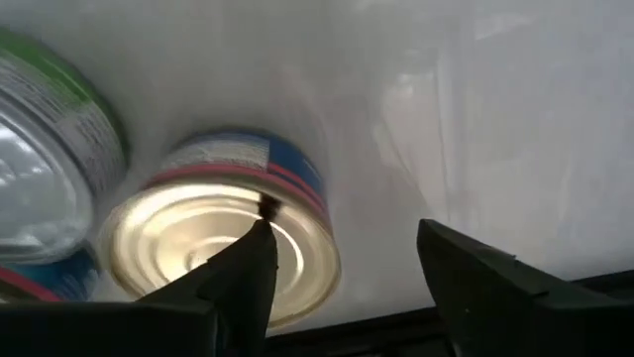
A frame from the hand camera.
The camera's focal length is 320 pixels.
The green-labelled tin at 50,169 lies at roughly 11.1 centimeters from the camera.
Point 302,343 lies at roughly 21.7 centimeters from the camera.
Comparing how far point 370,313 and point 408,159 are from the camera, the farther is point 370,313.
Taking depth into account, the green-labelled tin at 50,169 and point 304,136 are 9.5 centimeters apart.
